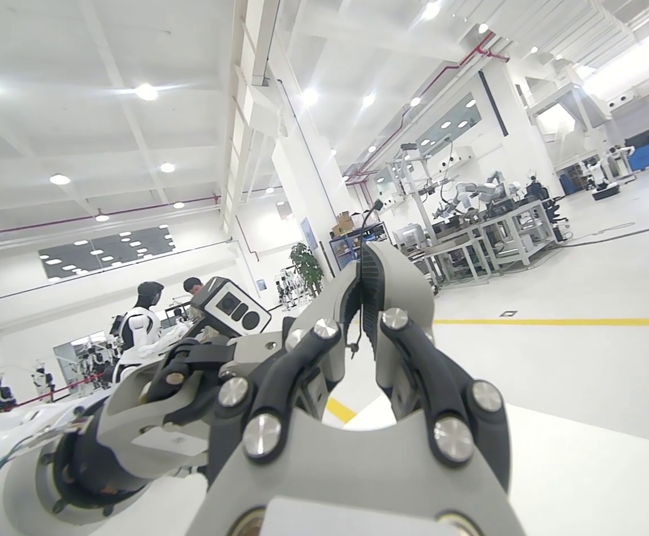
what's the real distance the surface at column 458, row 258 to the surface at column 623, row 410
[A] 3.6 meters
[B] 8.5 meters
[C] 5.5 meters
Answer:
[A]
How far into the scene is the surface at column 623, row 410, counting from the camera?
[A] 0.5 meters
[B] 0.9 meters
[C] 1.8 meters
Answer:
[B]
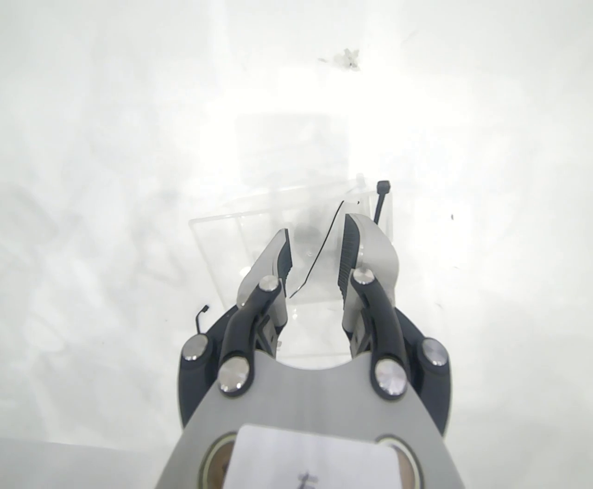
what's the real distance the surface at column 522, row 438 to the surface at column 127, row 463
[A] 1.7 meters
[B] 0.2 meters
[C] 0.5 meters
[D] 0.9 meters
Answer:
[C]
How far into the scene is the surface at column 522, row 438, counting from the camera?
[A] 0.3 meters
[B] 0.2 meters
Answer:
[B]
